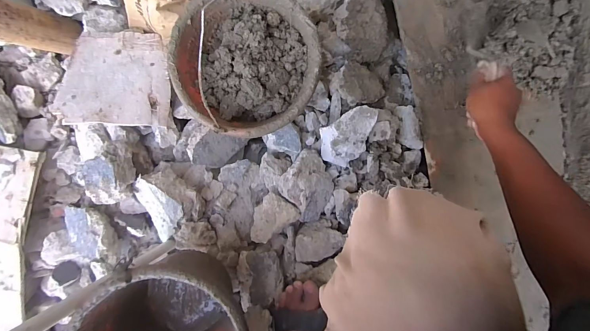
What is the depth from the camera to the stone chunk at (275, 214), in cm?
57.9
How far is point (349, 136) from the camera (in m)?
0.555
